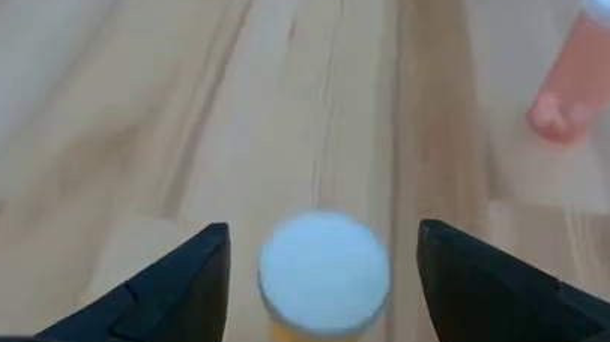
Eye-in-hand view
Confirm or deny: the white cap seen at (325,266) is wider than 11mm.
Yes.
